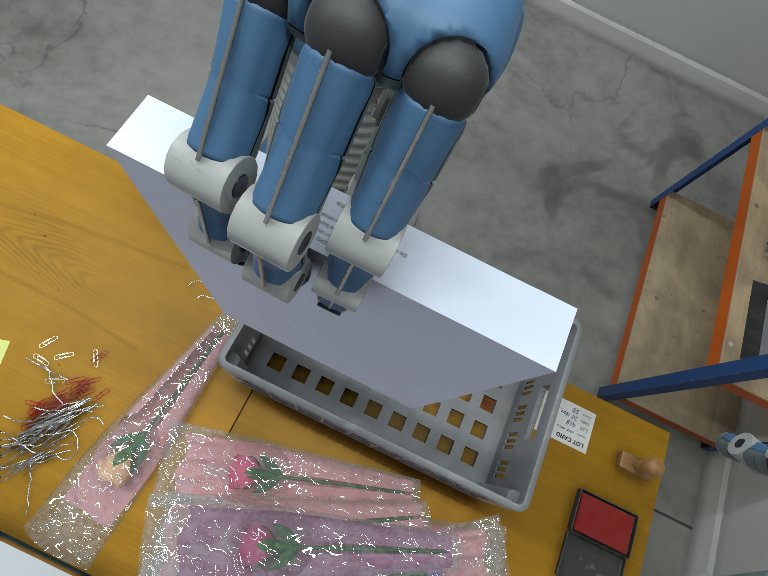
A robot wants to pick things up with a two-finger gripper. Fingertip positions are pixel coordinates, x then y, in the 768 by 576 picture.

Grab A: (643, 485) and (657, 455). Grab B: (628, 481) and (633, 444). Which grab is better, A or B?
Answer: A

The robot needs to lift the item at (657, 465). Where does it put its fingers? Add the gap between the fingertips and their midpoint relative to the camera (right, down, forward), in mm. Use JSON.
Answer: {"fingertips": [[639, 443], [648, 489]], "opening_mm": 74, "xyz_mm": [446, 306, 814]}

